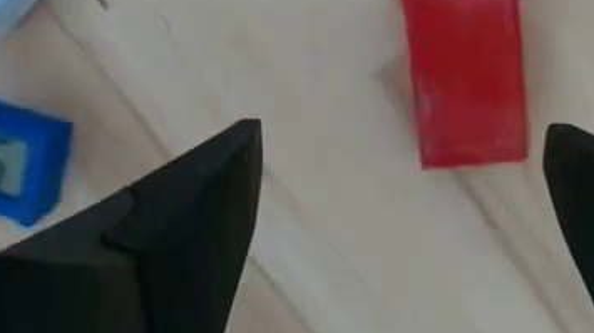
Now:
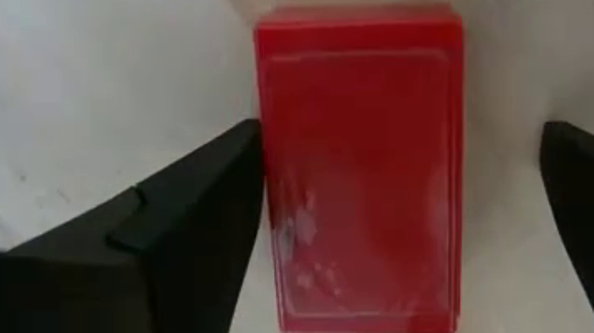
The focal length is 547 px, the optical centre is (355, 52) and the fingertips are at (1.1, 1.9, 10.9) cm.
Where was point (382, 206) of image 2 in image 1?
[474, 82]
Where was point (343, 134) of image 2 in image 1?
[450, 40]
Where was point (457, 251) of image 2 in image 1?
[524, 108]
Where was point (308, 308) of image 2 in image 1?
[438, 150]
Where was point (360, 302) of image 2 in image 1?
[469, 143]
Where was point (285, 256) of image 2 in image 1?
[425, 116]
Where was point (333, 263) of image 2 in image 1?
[452, 119]
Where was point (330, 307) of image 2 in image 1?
[451, 148]
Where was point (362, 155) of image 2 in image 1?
[461, 52]
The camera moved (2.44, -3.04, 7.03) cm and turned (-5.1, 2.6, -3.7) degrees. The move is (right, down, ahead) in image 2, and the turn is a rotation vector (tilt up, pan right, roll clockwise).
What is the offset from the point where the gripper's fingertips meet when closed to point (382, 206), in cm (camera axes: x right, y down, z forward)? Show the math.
In image 1: (474, 82)
Lens distortion: small
With the camera's turn undone = (474, 82) rotated by (5.1, -2.6, 3.7) degrees = (447, 40)
Shift in y = 40 − 206 = -166 px
Pixels from centre = 40 − 52 = -12 px
Depth = (focal length × move down − pixels from centre × move ahead) ÷ shift = (547 × (-3.04) − (-12) × 7.03) ÷ (-166) = (-1662.88 − (-84.36)) ÷ (-166) = -1578.52 ÷ (-166) = 9.5 cm
Right of the camera = (x − centre x) × depth ÷ focal length = (382 − 355) × 9.5 ÷ 547 = 0.5 cm
Down from the camera = (y − centre y) × depth ÷ focal length = (206 − 52) × 9.5 ÷ 547 = 2.7 cm
From the fingertips = (right, down, depth) − fingertips = (0.5, 2.7, 9.5) − (1.1, 1.9, 10.9) = (-0.6, 0.8, -1.4) cm
Would closing now pinch that exact spot? yes
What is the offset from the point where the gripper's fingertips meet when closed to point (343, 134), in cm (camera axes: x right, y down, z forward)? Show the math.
In image 1: (450, 40)
Lens distortion: small
With the camera's turn undone = (450, 40) rotated by (5.1, -2.6, 3.7) degrees = (427, -3)
Shift in y = -3 − 134 = -137 px
Pixels from centre = -3 − 52 = -55 px
Depth = (focal length × move down − pixels from centre × move ahead) ÷ shift = (547 × (-3.04) − (-55) × 7.03) ÷ (-137) = (-1662.88 − (-386.65)) ÷ (-137) = -1276.23 ÷ (-137) = 9.3 cm
Right of the camera = (x − centre x) × depth ÷ focal length = (343 − 355) × 9.3 ÷ 547 = -0.2 cm
Down from the camera = (y − centre y) × depth ÷ focal length = (134 − 52) × 9.3 ÷ 547 = 1.4 cm
From the fingertips = (right, down, depth) − fingertips = (-0.2, 1.4, 9.3) − (1.1, 1.9, 10.9) = (-1.3, -0.5, -1.6) cm
Would closing now pinch that exact spot? yes
